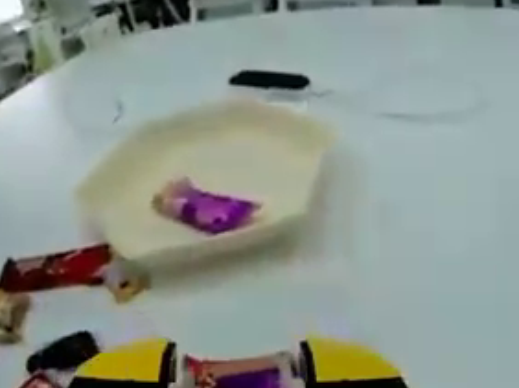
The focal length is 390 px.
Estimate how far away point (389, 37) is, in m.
0.615
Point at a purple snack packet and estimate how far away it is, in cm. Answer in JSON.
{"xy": [214, 212], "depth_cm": 27.2}
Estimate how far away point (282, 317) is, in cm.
20.9
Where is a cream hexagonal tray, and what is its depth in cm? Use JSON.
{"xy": [258, 151], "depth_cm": 35.6}
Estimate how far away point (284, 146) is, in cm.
35.2
